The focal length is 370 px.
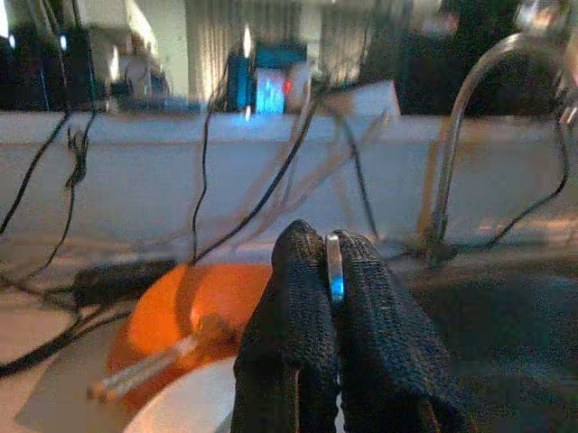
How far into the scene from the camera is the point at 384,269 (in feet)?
0.25

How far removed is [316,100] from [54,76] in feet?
1.15

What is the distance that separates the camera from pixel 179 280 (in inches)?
17.01

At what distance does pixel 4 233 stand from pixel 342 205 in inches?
17.86

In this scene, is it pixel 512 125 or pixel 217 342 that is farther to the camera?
pixel 512 125

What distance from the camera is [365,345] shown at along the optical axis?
0.06 metres

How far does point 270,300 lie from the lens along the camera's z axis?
0.07 m

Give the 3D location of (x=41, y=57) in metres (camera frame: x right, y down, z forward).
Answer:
(-0.324, -0.209, 0.471)

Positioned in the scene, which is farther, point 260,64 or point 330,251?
point 260,64

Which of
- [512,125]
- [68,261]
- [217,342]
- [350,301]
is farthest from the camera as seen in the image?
[512,125]

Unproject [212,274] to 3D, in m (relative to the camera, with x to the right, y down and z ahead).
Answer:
(-0.096, 0.070, 0.445)

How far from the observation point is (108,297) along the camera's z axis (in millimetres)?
459

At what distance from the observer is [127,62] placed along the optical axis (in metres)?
0.50

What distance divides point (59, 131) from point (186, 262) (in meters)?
0.23

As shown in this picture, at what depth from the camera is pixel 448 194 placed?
1.847ft

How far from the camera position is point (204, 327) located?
1.210 feet

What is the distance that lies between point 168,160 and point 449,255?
428 mm
